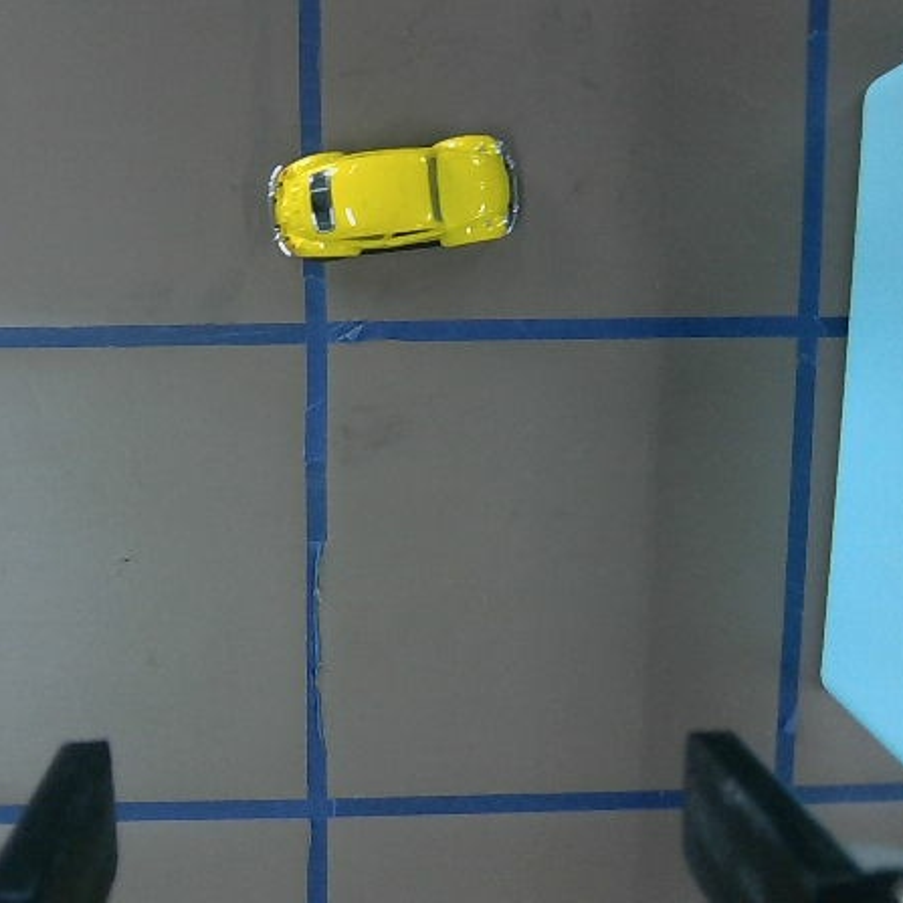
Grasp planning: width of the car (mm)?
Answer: Around 43 millimeters across.
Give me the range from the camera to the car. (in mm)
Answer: It's roughly 410 millimeters from the lens.
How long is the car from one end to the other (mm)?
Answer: Best guess, 111 millimeters.
